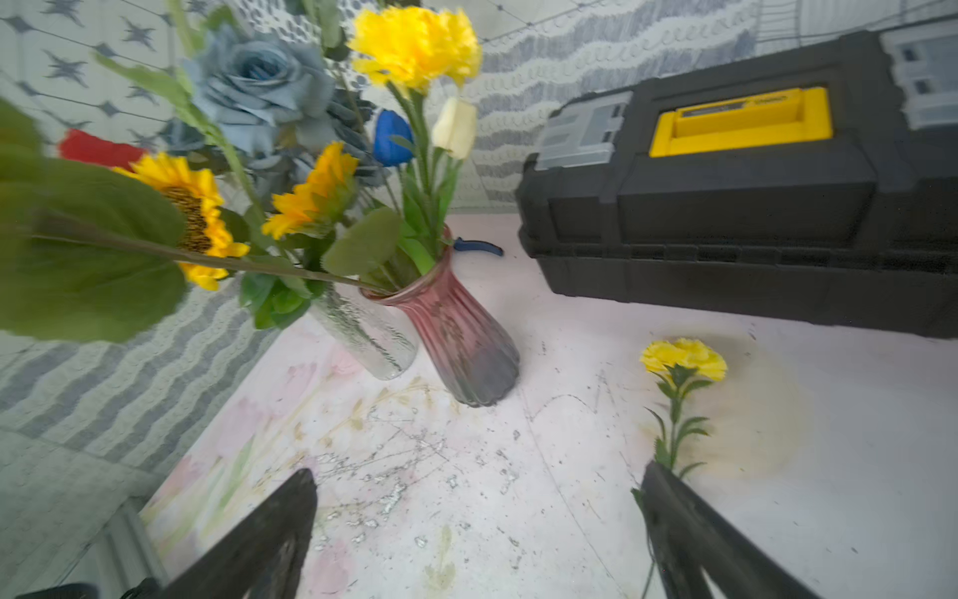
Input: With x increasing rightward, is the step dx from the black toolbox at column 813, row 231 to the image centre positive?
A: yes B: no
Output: B: no
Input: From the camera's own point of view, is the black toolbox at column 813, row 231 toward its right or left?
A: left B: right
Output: B: right
